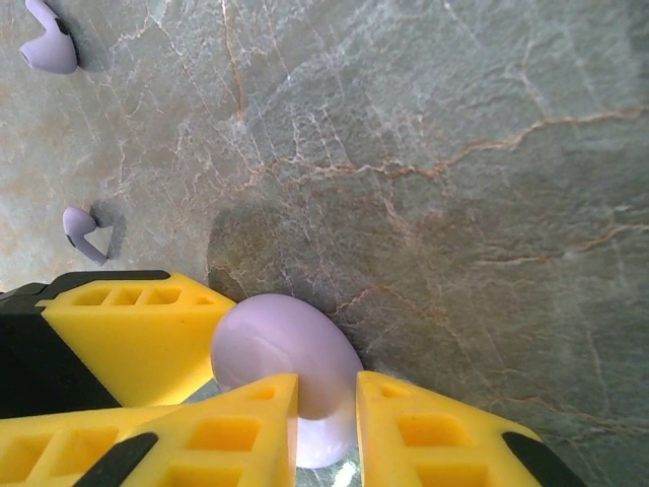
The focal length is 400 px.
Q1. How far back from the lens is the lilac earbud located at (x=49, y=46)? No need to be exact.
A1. 0.14 metres.

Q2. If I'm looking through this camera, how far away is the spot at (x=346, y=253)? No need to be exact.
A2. 0.09 metres.

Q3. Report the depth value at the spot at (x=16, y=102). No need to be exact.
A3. 0.22 metres.

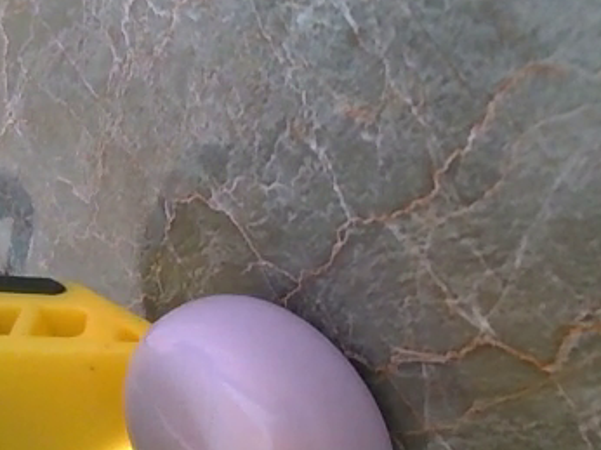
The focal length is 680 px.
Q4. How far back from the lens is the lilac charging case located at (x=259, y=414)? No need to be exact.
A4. 0.09 metres.

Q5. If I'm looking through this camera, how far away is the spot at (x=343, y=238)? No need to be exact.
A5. 0.09 metres.

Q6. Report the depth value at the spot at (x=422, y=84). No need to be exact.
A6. 0.08 metres.

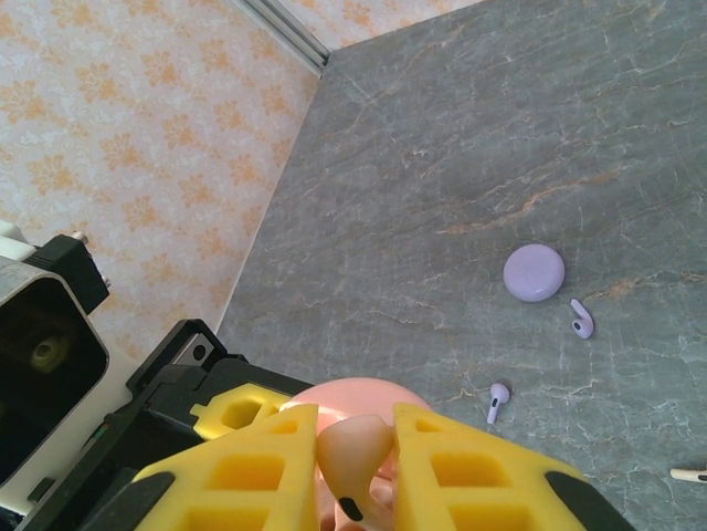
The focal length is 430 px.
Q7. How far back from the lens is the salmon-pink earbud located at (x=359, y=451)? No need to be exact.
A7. 0.08 metres.

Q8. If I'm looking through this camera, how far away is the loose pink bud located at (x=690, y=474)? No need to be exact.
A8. 0.26 metres.

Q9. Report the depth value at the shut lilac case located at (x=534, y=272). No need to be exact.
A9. 0.36 metres.

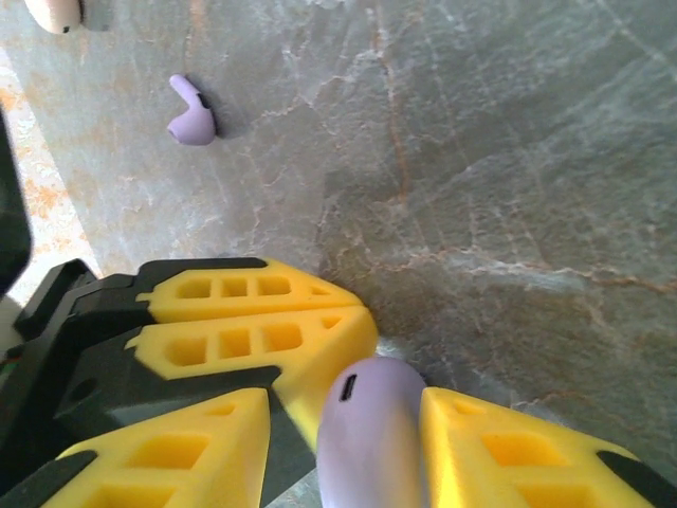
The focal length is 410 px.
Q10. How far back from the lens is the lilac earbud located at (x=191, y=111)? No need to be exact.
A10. 0.15 metres.

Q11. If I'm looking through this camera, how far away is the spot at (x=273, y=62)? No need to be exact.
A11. 0.12 metres.

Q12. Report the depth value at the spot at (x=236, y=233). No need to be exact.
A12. 0.18 metres.

